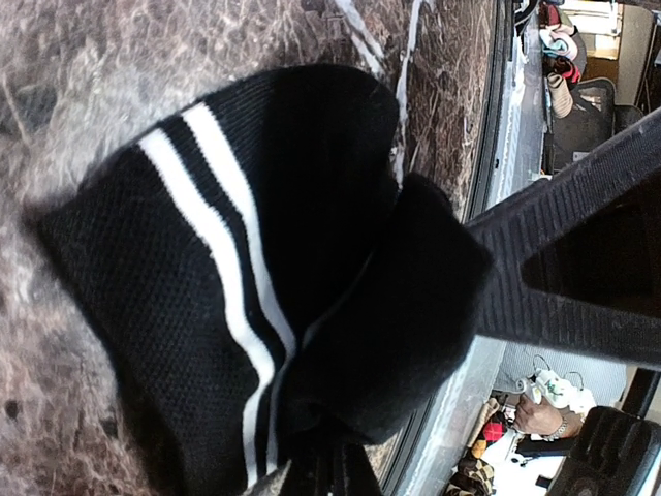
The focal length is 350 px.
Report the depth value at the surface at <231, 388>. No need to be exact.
It's roughly 6 cm from the lens.

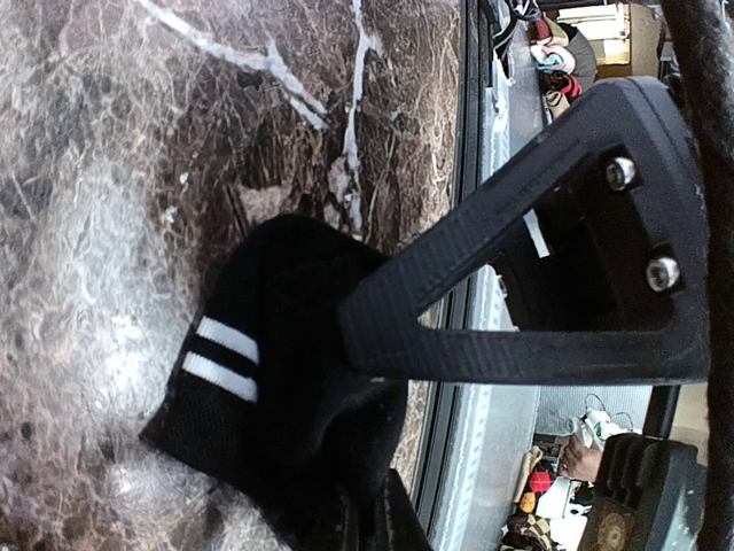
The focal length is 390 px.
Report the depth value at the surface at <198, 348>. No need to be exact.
It's roughly 8 cm from the lens.

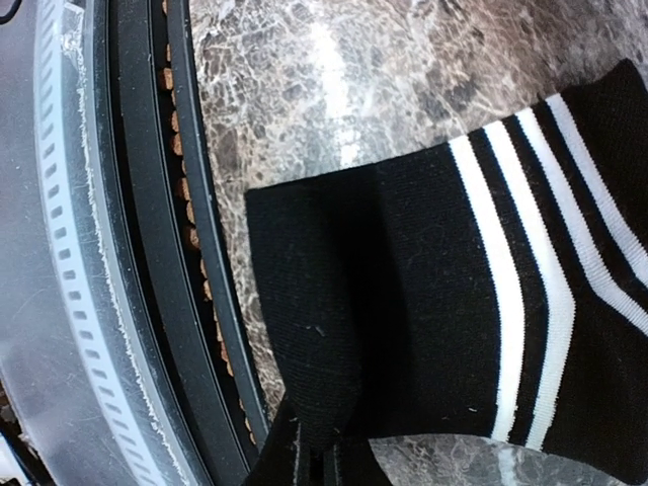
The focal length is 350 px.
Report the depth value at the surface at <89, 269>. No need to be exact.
It's roughly 14 cm from the lens.

